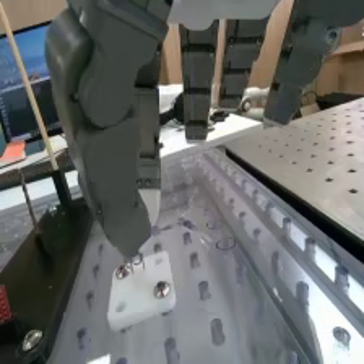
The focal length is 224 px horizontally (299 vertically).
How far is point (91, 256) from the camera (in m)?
0.194
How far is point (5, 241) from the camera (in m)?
0.260
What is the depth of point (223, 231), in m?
0.182
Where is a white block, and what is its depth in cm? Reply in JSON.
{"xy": [142, 308], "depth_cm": 12.7}
